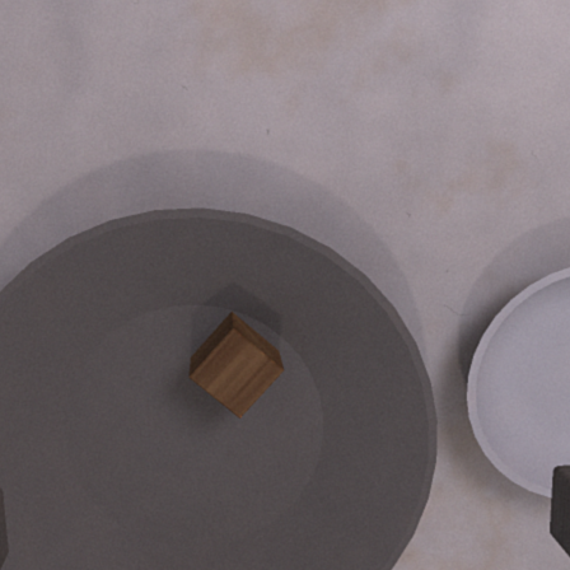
From the end effector fingertips to the bowl located at (561, 378) it is 16.7 cm.
The side of the gripper that the spot at (134, 141) is on is the left.
In the gripper's forward direction, the gap from the tips to the plate located at (166, 453) measures 12.4 cm.
